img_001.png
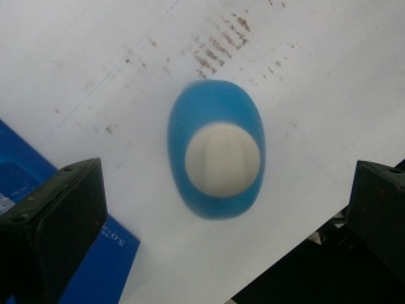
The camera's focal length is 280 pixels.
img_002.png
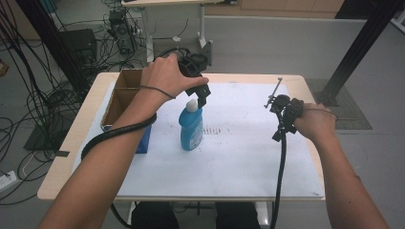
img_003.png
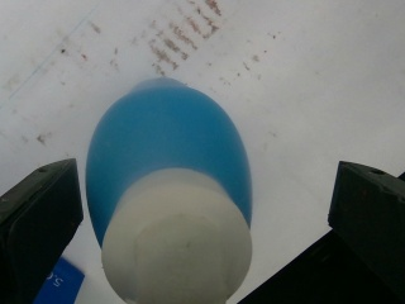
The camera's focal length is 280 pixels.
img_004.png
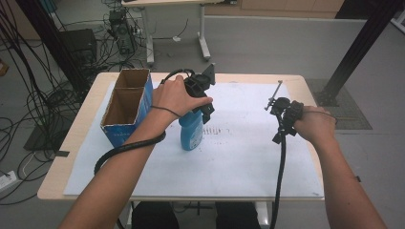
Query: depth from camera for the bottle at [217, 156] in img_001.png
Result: About 10.8 centimetres.
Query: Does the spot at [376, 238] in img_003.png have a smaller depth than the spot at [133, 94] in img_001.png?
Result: Yep.
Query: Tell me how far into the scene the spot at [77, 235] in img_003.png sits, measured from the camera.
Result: About 24.4 centimetres.
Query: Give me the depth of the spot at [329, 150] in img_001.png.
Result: About 31.2 centimetres.
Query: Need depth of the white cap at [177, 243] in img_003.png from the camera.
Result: About 4.7 centimetres.
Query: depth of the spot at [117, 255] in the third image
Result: About 5.1 centimetres.
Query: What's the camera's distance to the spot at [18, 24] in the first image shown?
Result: About 26.8 centimetres.
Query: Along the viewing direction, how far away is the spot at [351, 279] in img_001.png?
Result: About 46.2 centimetres.
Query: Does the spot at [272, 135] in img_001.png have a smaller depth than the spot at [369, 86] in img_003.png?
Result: Nope.
